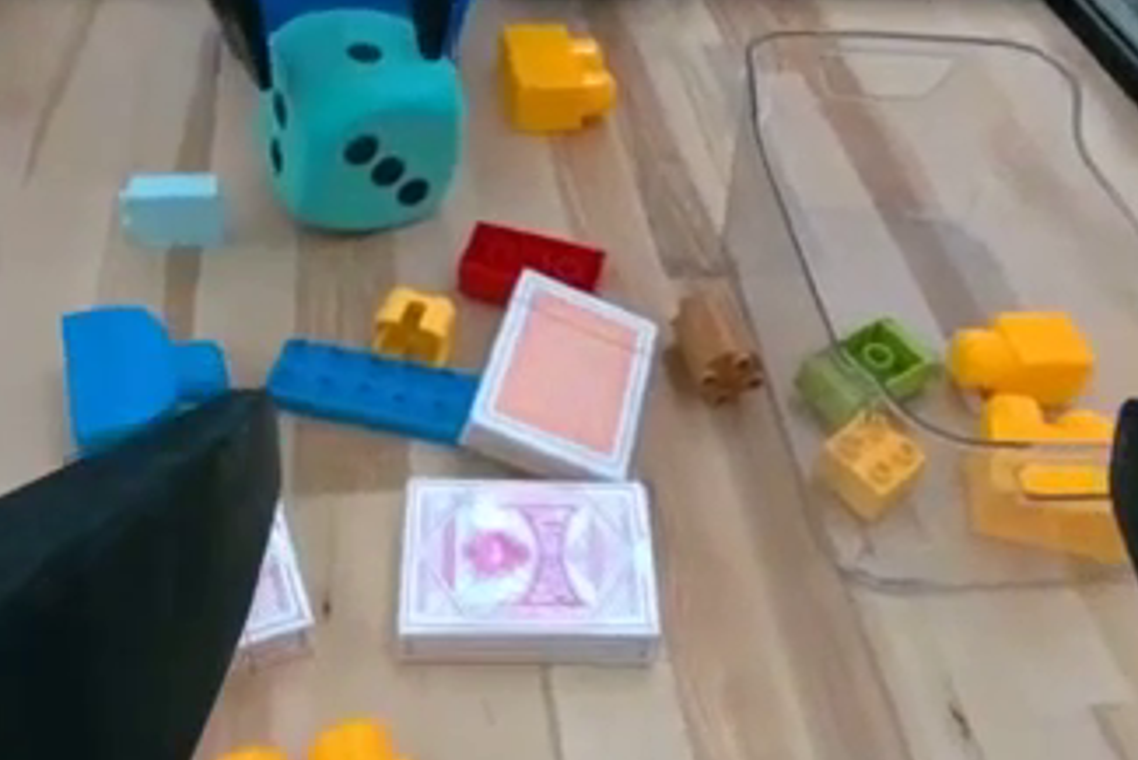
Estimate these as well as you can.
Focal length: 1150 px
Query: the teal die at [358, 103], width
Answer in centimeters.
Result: ~9.4 cm
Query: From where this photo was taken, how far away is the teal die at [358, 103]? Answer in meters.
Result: ~0.512 m
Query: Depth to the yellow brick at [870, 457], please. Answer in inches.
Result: ~16.7 in
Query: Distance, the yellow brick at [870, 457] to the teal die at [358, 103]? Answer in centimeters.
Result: ~26.7 cm
